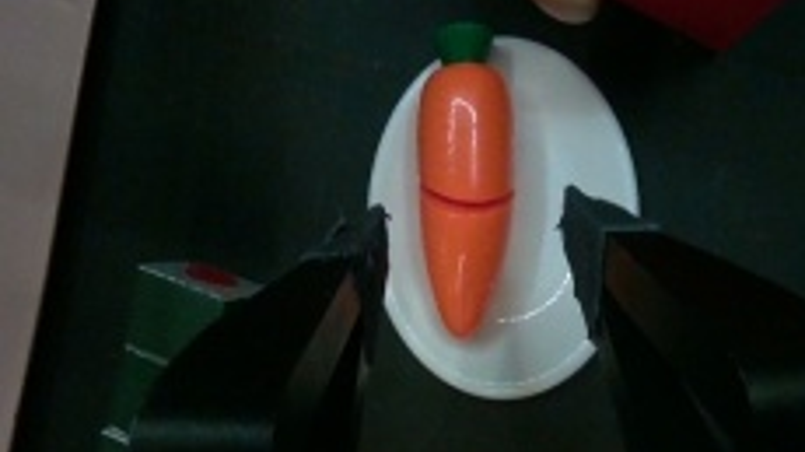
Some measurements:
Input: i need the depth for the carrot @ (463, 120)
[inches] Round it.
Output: 7
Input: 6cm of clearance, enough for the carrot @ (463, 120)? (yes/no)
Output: yes
